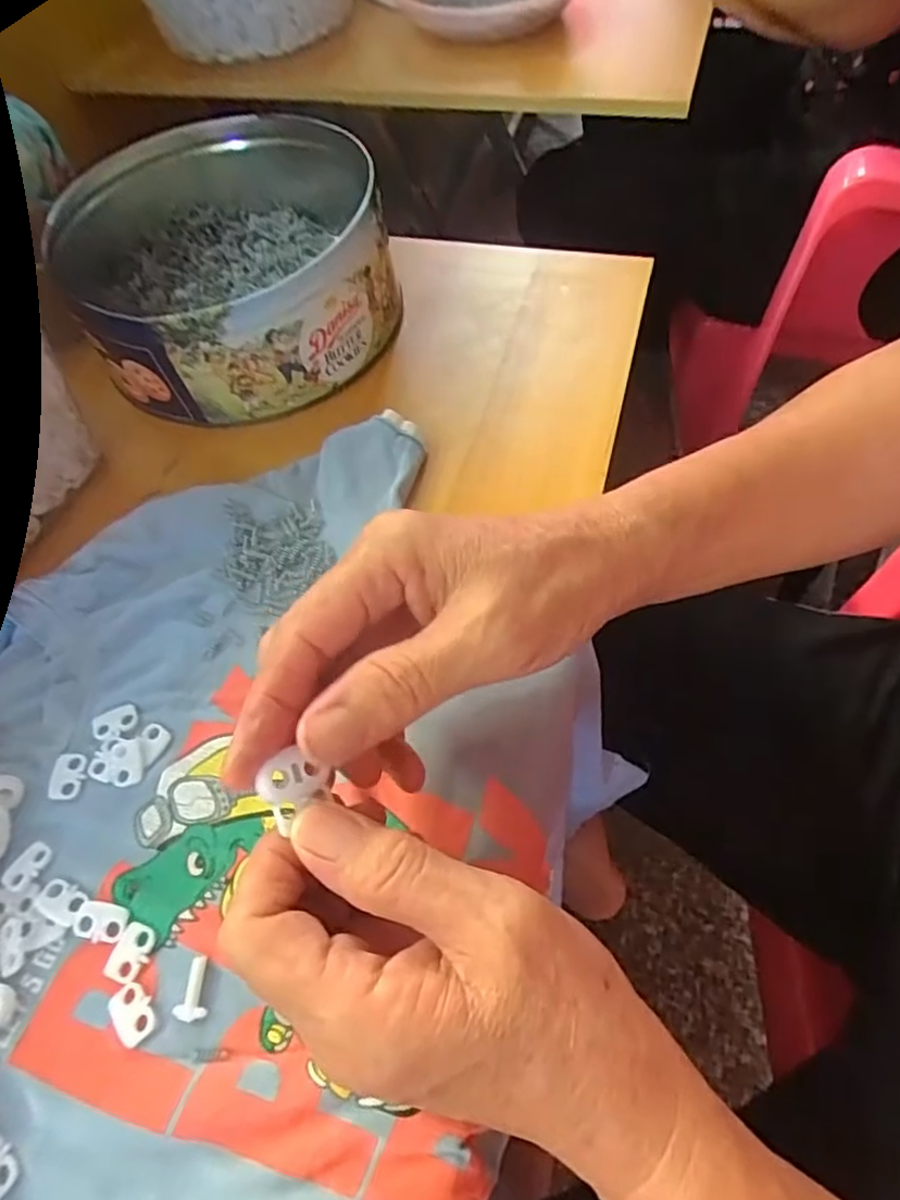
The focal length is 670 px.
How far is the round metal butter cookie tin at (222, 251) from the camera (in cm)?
40.5
